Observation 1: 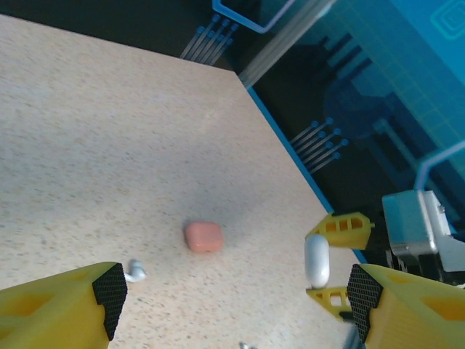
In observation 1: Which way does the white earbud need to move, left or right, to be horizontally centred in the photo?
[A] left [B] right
[B]
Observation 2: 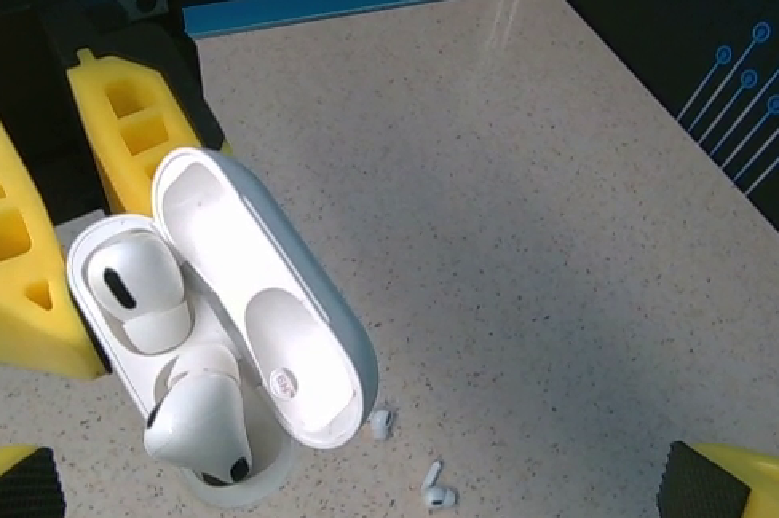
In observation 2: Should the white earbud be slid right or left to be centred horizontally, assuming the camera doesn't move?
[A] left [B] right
[B]
